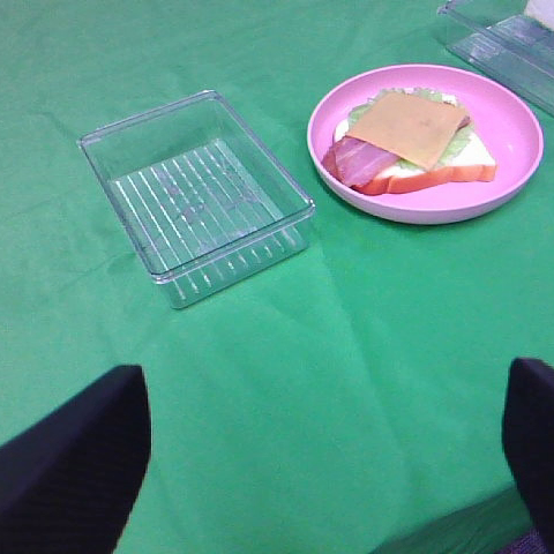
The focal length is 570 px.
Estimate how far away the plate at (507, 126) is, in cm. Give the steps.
Real size ≈ 20.8 cm
Edge pixels: (308, 144), (543, 144)
Apparent size = 543 − 308 = 235 px
Depth = focal length × real size / apparent size = 570 × 20.8 / 235 = 50.5 cm
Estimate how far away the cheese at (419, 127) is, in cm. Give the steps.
Real size ≈ 8.3 cm
Edge pixels: (371, 106), (449, 141)
Apparent size = √((449 − 371)² + (141 − 106)²) = 85 px
Depth = focal length × real size / apparent size = 570 × 8.3 / 85 = 55.7 cm
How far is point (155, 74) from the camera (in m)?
0.65
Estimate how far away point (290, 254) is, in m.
0.46
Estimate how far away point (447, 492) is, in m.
0.35
